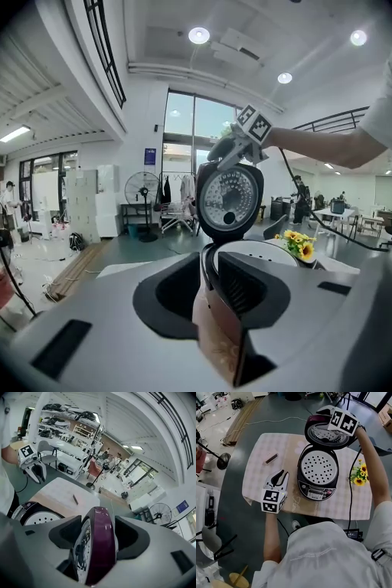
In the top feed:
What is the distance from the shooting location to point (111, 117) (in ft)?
5.823

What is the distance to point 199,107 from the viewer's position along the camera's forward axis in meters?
3.495

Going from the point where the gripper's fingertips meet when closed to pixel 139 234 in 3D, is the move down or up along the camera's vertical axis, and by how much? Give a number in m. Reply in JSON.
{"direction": "down", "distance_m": 0.839}

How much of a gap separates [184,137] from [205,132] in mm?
818

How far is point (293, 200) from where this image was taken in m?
3.408

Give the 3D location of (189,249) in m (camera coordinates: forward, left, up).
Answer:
(2.021, 0.131, -0.977)

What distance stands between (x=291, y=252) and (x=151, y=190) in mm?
3078

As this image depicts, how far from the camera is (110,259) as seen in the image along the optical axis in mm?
1554

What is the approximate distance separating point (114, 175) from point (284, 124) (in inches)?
260.47

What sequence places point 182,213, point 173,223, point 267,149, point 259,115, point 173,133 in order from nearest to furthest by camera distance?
point 259,115 < point 173,223 < point 182,213 < point 173,133 < point 267,149

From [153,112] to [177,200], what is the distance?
2.689 metres

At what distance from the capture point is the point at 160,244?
218.2 centimetres

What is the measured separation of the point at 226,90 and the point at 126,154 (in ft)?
13.101

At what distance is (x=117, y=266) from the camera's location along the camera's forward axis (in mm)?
483

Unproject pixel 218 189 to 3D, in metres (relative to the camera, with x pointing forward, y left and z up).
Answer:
(0.370, -0.071, 0.021)

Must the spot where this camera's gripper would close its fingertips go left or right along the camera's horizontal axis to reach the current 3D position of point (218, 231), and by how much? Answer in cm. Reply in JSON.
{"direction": "right", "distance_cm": 5.9}

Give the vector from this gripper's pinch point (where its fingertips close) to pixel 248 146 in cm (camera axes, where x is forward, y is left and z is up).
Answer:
(15.6, -11.3, 18.2)

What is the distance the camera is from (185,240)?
7.830ft

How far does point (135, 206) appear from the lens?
2.692 meters

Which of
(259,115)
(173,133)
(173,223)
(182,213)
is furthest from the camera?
(173,133)

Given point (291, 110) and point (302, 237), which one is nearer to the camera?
point (302, 237)

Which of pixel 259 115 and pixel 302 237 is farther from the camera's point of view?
pixel 302 237

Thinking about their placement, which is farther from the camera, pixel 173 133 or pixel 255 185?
pixel 173 133

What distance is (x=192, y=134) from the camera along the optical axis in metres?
3.465

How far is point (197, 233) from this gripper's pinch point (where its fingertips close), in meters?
2.658

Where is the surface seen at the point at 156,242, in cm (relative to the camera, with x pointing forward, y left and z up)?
(227.5, 82.8, -95.6)

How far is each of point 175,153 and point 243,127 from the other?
11.185 ft
